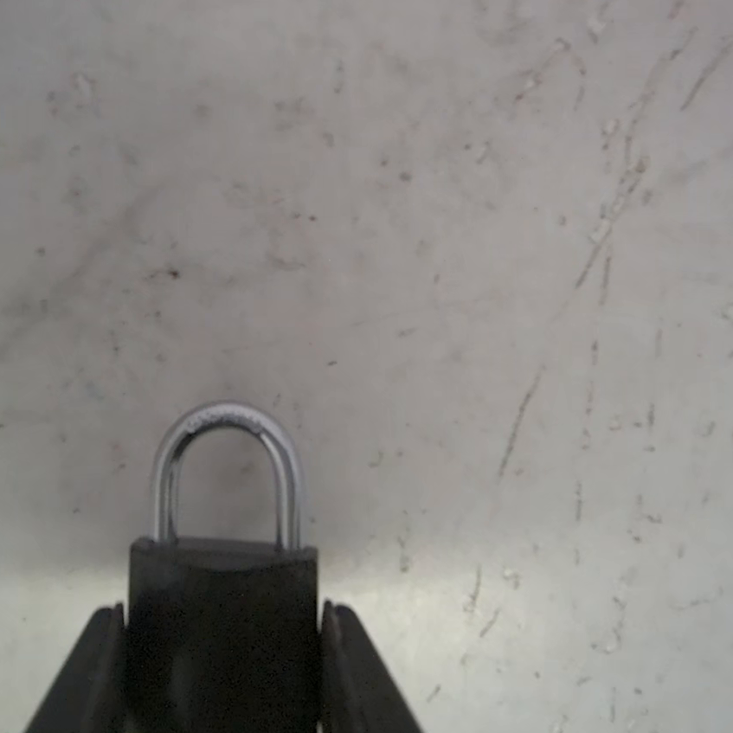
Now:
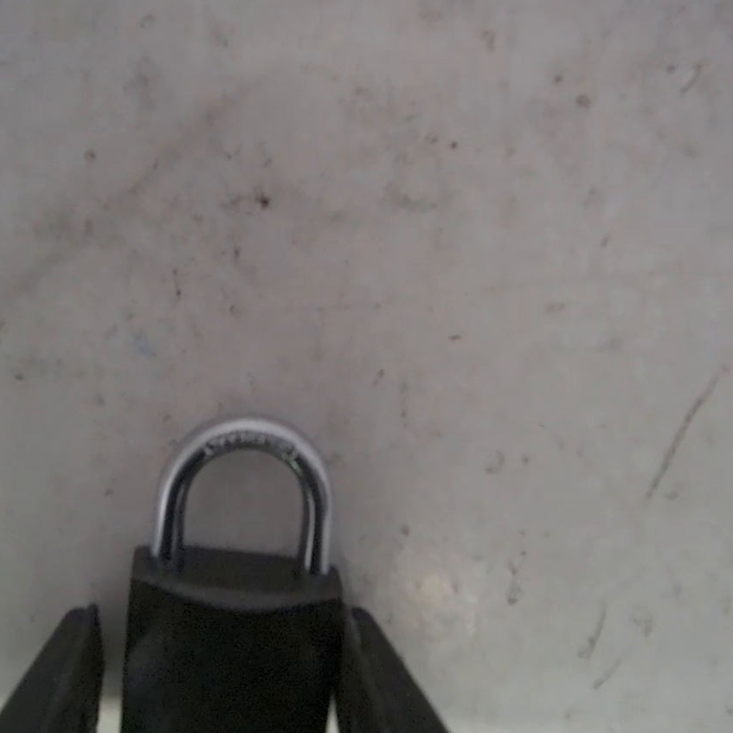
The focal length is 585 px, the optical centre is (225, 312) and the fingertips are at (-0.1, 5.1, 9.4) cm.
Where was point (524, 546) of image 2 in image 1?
[407, 523]
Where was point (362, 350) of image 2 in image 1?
[261, 379]
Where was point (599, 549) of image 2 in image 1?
[467, 520]
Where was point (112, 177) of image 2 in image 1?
[59, 266]
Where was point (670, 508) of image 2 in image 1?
[519, 482]
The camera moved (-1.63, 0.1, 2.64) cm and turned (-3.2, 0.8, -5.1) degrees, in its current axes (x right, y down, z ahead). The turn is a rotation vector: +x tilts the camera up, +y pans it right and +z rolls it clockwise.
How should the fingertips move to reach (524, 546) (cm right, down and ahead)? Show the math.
In image 1: (407, 523)
Lens distortion: small
With the camera's turn undone = (407, 523) rotated by (3.2, -0.8, 5.1) degrees = (377, 501)
Parallax in x = 377 − 524 = -147 px
Pixels from centre = 377 − 225 = 152 px
Depth = (focal length × move right − pixels from centre × move ahead) ÷ parallax = (585 × (-1.63) − 152 × 2.64) ÷ (-147) = (-953.55 − 401.28) ÷ (-147) = -1354.83 ÷ (-147) = 9.2 cm
Right of the camera ≈ 4.7 cm
Down from the camera ≈ 3.5 cm
From the fingertips = (right, down, depth) − fingertips = (4.7, 3.5, 9.2) − (-0.1, 5.1, 9.4) = (4.8, -1.6, -0.2) cm
Between the fingers? maybe
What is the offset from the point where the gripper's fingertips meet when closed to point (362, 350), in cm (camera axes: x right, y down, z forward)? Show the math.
In image 1: (261, 379)
Lens distortion: small
With the camera's turn undone = (261, 379) rotated by (3.2, -0.8, 5.1) degrees = (248, 349)
Parallax in x = 248 − 362 = -114 px
Pixels from centre = 248 − 225 = 23 px
Depth = (focal length × move right − pixels from centre × move ahead) ÷ parallax = (585 × (-1.63) − 23 × 2.64) ÷ (-114) = (-953.55 − 60.72) ÷ (-114) = -1014.27 ÷ (-114) = 8.9 cm
Right of the camera = (x − centre x) × depth ÷ focal length = (362 − 225) × 8.9 ÷ 585 = 2.1 cm
Down from the camera = (y − centre y) × depth ÷ focal length = (350 − 312) × 8.9 ÷ 585 = 0.6 cm
From the fingertips = (right, down, depth) − fingertips = (2.1, 0.6, 8.9) − (-0.1, 5.1, 9.4) = (2.2, -4.5, -0.5) cm
Between the fingers? no
